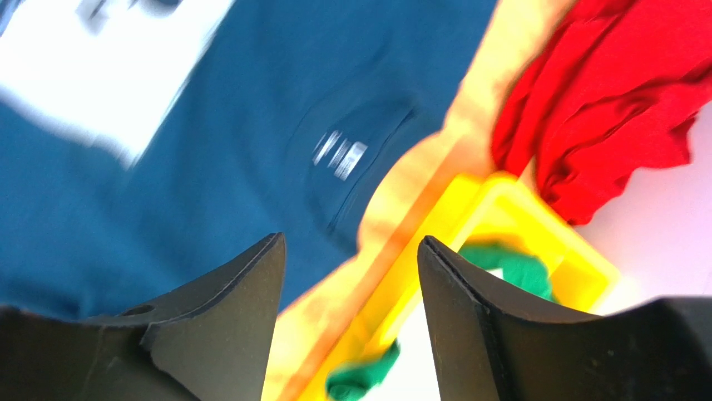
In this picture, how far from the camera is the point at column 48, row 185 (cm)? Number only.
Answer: 23.0
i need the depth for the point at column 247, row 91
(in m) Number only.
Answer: 0.252
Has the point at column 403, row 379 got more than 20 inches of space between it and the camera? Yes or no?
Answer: No.
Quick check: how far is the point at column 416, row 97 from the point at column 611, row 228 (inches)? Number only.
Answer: 12.2
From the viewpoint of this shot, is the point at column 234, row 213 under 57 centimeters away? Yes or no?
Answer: Yes.
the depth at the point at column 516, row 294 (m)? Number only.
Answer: 0.083
